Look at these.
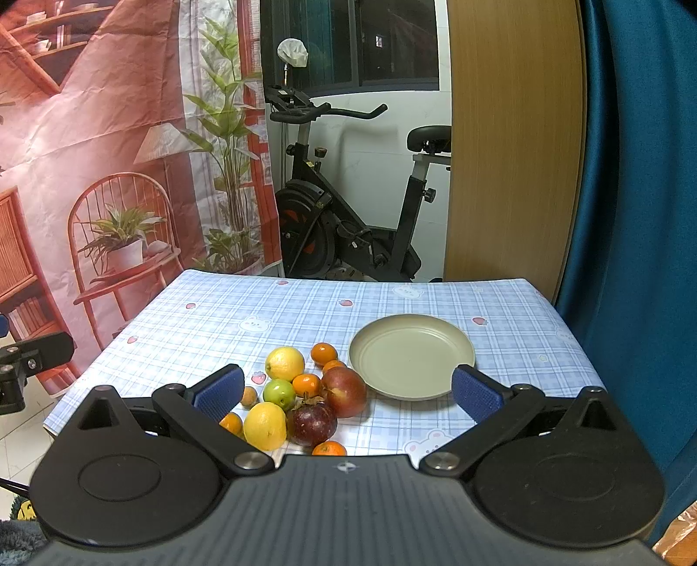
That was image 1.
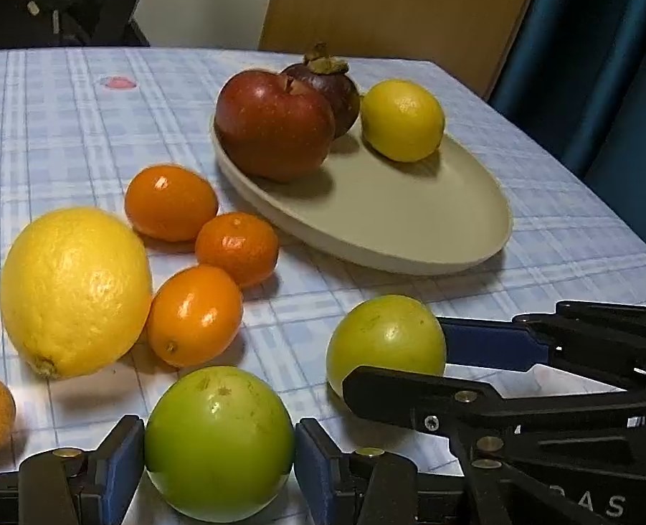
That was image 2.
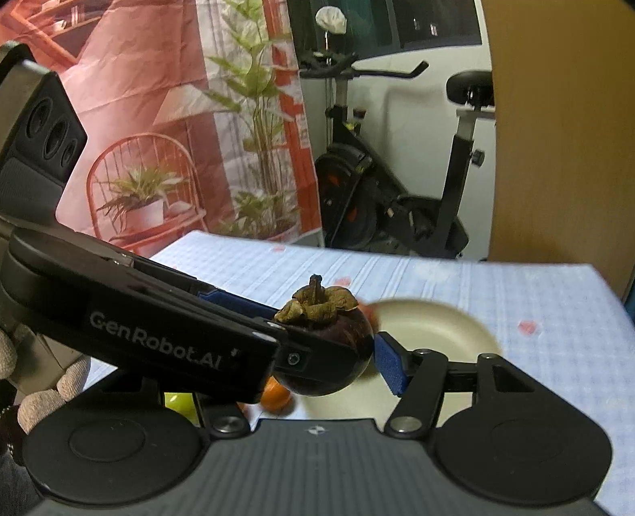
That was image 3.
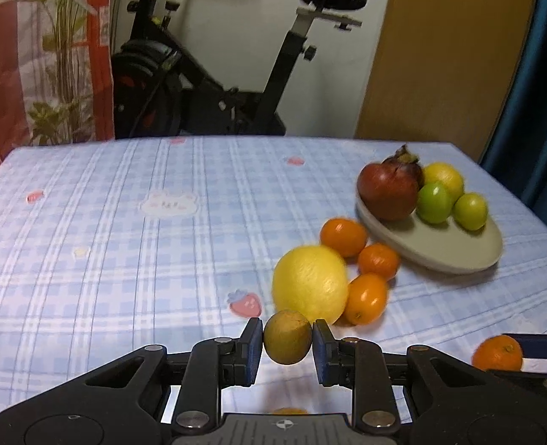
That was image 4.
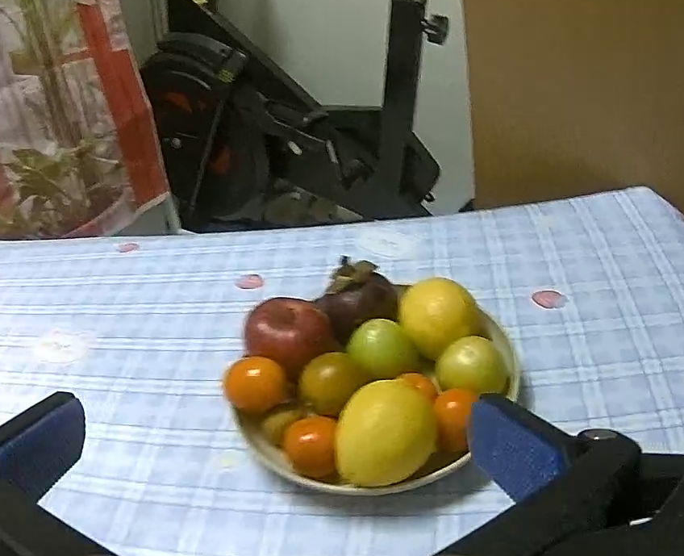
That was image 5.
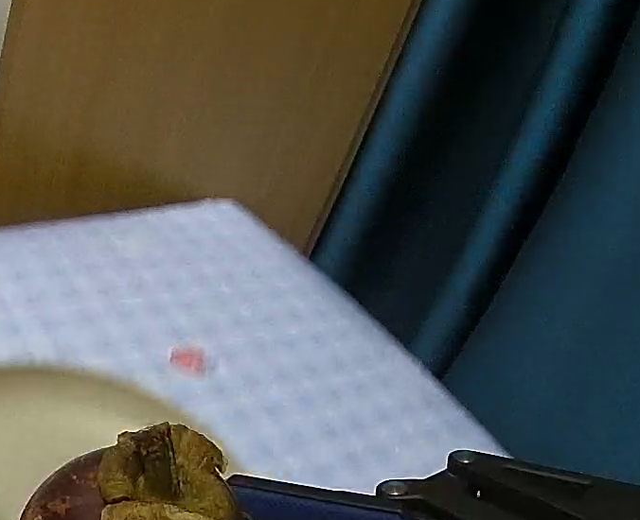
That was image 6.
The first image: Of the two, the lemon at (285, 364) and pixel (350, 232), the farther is pixel (350, 232).
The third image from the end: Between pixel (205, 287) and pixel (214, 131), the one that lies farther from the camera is pixel (214, 131).
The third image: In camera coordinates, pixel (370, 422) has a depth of 5.7cm.
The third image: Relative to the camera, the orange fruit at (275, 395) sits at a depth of 24.9cm.
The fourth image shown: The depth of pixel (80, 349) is 18.4cm.
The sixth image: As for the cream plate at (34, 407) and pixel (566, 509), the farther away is the cream plate at (34, 407).
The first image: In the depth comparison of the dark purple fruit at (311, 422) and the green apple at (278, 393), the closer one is the dark purple fruit.
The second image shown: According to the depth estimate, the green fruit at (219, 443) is 13.2cm from the camera.
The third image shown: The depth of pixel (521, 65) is 33.2cm.
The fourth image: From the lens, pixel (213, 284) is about 24.9cm away.
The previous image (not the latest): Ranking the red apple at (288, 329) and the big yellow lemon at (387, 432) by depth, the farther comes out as the red apple.
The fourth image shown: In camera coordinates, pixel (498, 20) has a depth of 42.9cm.
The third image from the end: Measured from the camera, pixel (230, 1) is 106.7cm away.
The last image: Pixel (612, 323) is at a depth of 49.7cm.
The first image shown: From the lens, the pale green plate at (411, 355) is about 51.3cm away.
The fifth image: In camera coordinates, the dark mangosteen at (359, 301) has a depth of 42.2cm.
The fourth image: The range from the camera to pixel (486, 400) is 5.1cm.
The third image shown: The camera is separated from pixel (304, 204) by 130.6cm.
